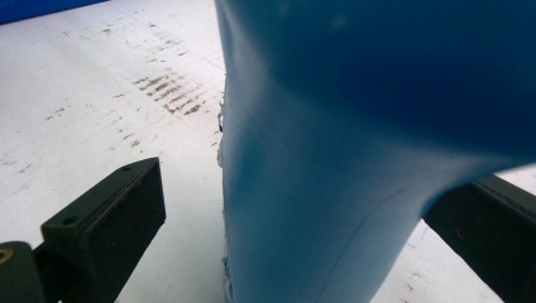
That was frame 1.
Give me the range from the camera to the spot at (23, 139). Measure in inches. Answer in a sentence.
Seen from the camera, the spot at (23, 139) lies at a depth of 7.7 in.
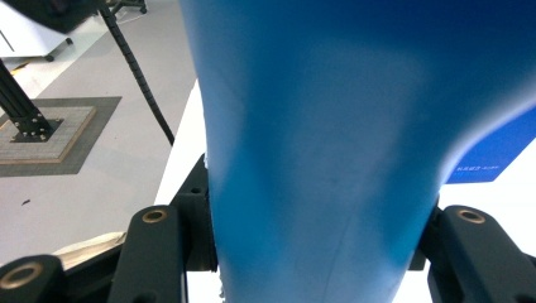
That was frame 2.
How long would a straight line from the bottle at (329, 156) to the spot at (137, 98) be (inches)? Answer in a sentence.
The segment joining the bottle at (329, 156) and the spot at (137, 98) has a length of 81.3 in.
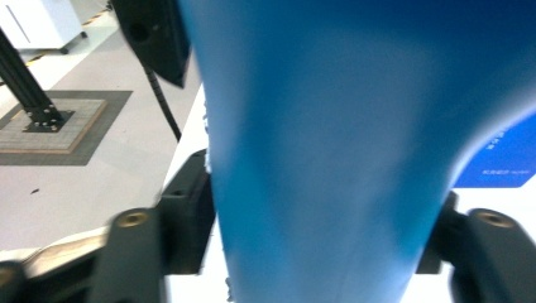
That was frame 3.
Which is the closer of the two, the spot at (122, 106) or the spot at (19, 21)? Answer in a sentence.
From the camera's viewpoint, the closer of the spot at (122, 106) and the spot at (19, 21) is the spot at (122, 106).
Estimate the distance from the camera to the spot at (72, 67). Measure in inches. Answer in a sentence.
The z-distance from the camera to the spot at (72, 67) is 78.2 in.
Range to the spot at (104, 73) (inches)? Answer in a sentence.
In this image, the depth of the spot at (104, 73) is roughly 76.5 in.
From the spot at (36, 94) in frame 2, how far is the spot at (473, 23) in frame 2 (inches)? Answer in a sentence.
The estimated distance from the spot at (473, 23) in frame 2 to the spot at (36, 94) in frame 2 is 99.5 in.
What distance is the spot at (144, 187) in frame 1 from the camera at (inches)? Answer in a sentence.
The depth of the spot at (144, 187) in frame 1 is 3.2 in.
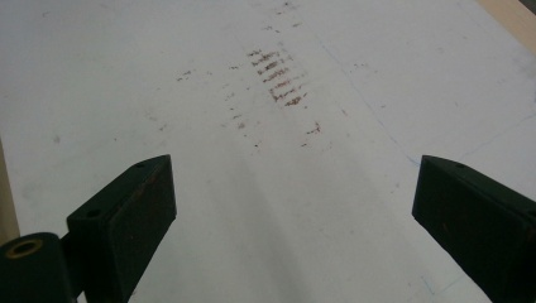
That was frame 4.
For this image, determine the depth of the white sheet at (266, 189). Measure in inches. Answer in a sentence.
The camera's distance to the white sheet at (266, 189) comes out to 8.8 in.
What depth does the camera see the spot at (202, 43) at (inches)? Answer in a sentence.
From the lens, the spot at (202, 43) is about 10.8 in away.
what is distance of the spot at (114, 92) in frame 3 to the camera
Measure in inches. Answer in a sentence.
The z-distance from the camera to the spot at (114, 92) in frame 3 is 70.9 in.
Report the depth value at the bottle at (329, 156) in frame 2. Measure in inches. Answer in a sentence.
The z-distance from the camera to the bottle at (329, 156) in frame 2 is 2.0 in.
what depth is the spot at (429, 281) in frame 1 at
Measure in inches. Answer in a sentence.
Measured from the camera, the spot at (429, 281) in frame 1 is 5.9 in away.
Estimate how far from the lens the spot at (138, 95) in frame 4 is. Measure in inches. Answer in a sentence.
From the lens, the spot at (138, 95) in frame 4 is about 9.8 in away.
